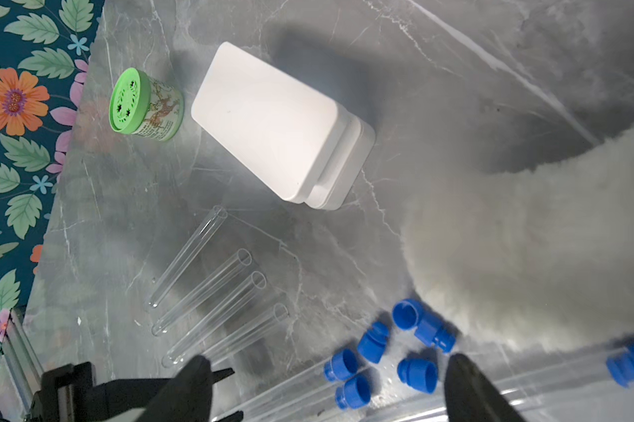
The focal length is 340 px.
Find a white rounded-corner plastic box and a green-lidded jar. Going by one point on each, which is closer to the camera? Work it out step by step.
White rounded-corner plastic box: pixel (280, 125), depth ≈ 22.1 cm
Green-lidded jar: pixel (144, 103), depth ≈ 35.2 cm
Depths: 22.1 < 35.2
Closer to the camera: white rounded-corner plastic box
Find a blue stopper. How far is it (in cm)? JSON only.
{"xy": [371, 348], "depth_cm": 20.8}
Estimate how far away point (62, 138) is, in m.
0.630
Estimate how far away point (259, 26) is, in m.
0.335
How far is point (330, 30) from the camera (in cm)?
28.1
